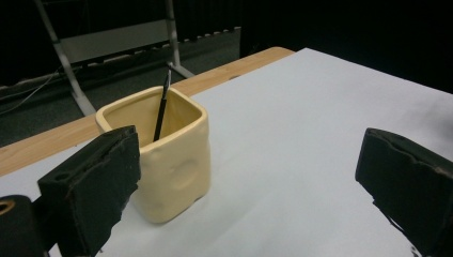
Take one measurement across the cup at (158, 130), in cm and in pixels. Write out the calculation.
Actual span ≈ 12.9 cm
Opposite edges: (140, 91), (192, 203)
Span in pixels = √((192 − 140)² + (203 − 91)²) = 123 px
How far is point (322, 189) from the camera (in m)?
0.283
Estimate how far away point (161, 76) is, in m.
1.845
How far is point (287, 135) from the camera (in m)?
0.358
